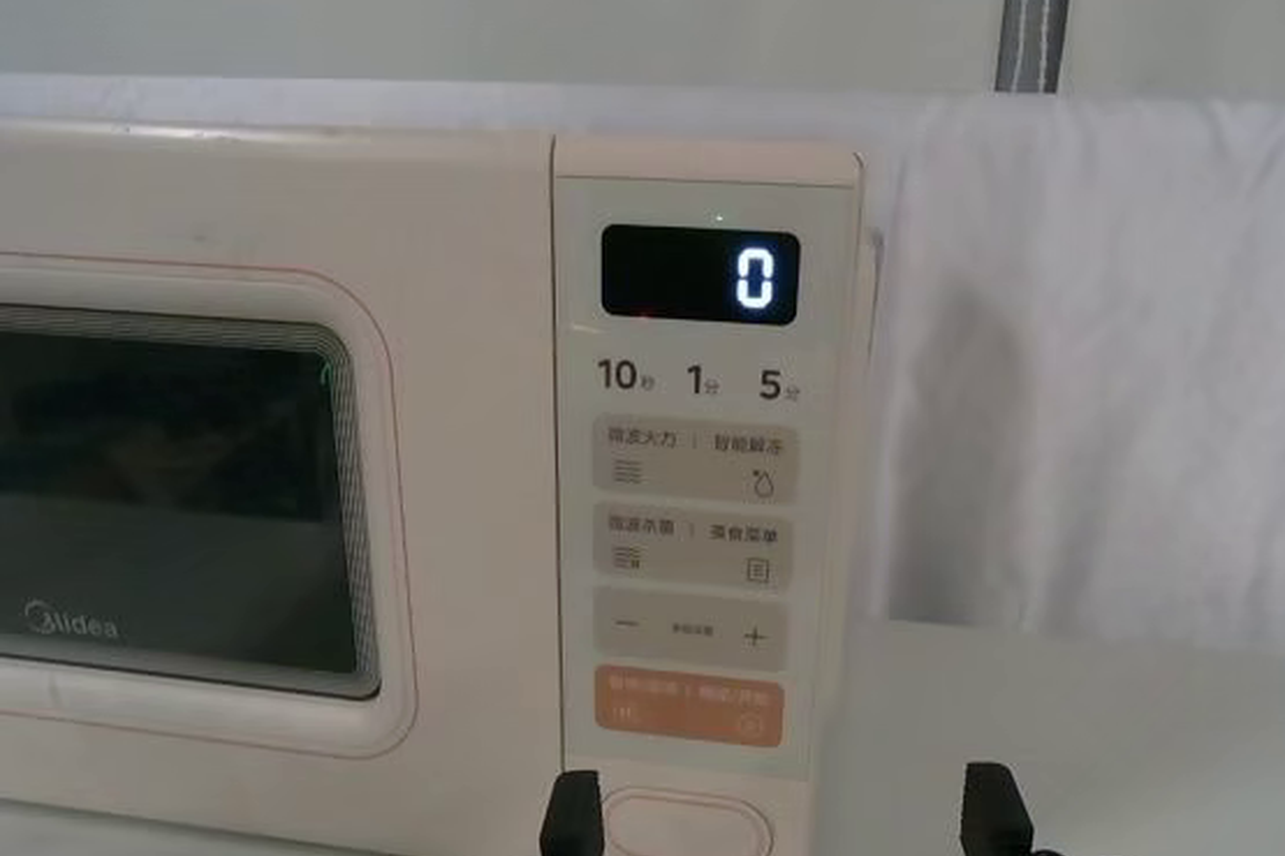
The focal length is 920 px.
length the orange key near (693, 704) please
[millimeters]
Approximately 58 millimeters.
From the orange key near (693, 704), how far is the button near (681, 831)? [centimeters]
Approximately 4.7 centimeters.
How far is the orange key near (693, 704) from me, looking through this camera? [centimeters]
Approximately 27.5 centimeters.
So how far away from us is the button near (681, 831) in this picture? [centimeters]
Approximately 29.1 centimeters.
